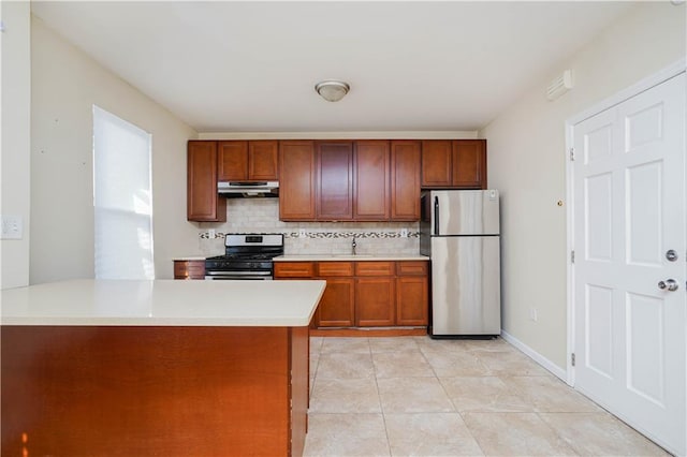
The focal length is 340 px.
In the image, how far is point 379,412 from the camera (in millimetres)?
2168

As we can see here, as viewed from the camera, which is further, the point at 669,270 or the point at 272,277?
the point at 272,277

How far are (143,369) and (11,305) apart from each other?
57 centimetres

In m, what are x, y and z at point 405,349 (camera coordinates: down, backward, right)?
(1.22, -3.40, 0.62)

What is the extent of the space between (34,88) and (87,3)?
609 mm

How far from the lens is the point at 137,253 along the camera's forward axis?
3.13m

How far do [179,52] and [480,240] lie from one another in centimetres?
322

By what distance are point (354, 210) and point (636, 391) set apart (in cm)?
293

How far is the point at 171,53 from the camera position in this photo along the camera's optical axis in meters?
2.44

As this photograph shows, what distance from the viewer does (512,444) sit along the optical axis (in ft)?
5.99

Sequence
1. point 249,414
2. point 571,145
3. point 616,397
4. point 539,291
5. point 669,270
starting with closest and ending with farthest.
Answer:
point 249,414, point 669,270, point 616,397, point 571,145, point 539,291

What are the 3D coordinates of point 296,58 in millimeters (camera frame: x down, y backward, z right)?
(-1270, -2514, -349)

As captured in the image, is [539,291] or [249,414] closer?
[249,414]

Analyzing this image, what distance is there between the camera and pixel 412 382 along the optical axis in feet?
8.56

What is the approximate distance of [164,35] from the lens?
223cm

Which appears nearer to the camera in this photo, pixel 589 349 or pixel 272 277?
pixel 589 349

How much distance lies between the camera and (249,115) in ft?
12.2

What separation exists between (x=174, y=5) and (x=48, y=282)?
1834mm

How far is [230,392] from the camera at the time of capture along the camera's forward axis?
1273mm

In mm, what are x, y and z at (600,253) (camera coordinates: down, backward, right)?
(167, -2230, 1703)

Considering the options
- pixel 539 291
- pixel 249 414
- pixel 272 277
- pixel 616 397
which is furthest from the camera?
pixel 272 277

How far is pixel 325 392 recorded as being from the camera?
2.45m

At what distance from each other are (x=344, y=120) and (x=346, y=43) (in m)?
1.58
